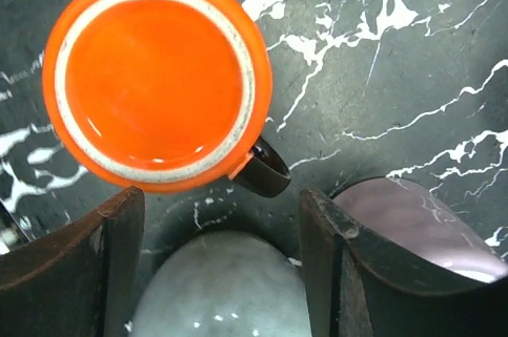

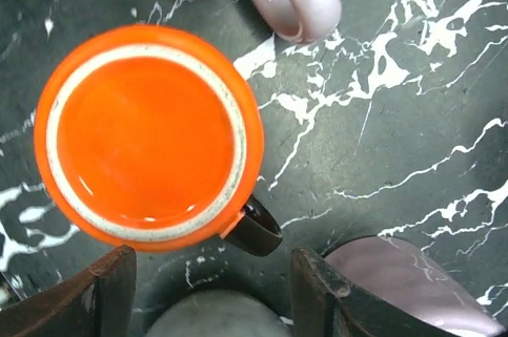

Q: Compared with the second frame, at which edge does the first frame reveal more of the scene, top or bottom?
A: Bottom
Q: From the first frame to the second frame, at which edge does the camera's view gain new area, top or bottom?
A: Top
